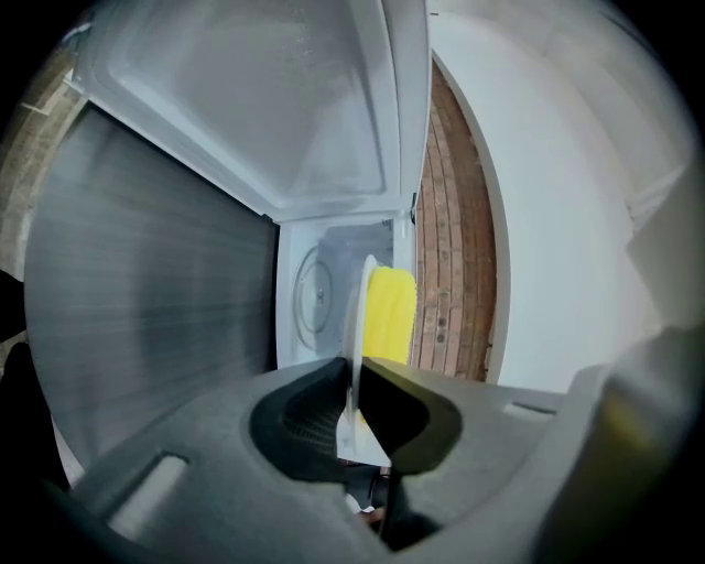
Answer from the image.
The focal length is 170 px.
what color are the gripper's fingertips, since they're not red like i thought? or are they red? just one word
black

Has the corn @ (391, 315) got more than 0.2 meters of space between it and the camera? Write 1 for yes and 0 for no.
0

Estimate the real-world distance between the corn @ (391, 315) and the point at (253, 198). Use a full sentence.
The distance of the corn @ (391, 315) from the point at (253, 198) is about 0.236 meters.

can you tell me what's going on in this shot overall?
a gripper with black fingertips is holding a thin white item, with something bright yellow right next to it. behind that is an open white compartment with a round piece inside, and its door is swung open. there's a dark grey panel on one side and a strip of wood planks and a white surface on the other.

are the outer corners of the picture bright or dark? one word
dark

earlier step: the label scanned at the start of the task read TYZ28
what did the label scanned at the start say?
it said TYZ28

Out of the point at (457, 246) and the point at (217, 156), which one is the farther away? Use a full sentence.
Of the point at (457, 246) and the point at (217, 156), the one farther from the camera is the point at (457, 246).

